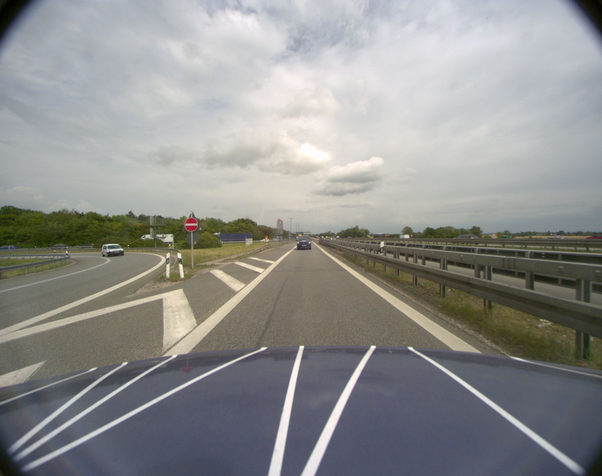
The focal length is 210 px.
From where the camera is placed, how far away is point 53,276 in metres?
13.0

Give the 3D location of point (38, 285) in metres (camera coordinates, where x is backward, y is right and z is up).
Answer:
(-9.95, -12.39, -2.11)

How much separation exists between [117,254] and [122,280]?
1091 inches

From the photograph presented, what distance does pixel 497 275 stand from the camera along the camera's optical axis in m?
3.44

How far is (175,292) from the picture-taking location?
22.5ft

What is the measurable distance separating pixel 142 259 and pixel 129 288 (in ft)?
58.9

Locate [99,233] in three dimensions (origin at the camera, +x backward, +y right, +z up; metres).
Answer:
(-67.27, -64.44, 2.22)

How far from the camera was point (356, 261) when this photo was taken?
13.5 meters

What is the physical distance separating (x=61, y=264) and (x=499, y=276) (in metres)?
34.2

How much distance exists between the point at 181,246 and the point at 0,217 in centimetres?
6819

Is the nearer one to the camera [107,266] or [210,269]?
[210,269]

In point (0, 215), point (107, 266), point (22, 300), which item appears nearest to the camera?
point (22, 300)

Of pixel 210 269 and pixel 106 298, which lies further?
pixel 210 269

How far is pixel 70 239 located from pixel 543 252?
101 m

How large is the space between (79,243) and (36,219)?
87.9ft

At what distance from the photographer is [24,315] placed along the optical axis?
5.31 meters

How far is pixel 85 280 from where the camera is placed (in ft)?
35.0

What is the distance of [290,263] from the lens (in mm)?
13606

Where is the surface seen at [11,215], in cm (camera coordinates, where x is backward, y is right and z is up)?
(-6474, -8894, 750)

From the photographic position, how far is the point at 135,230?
234 feet

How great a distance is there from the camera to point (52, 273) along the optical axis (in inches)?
579

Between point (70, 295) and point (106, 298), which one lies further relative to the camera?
point (70, 295)

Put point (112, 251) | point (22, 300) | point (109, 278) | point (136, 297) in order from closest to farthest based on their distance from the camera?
point (136, 297), point (22, 300), point (109, 278), point (112, 251)
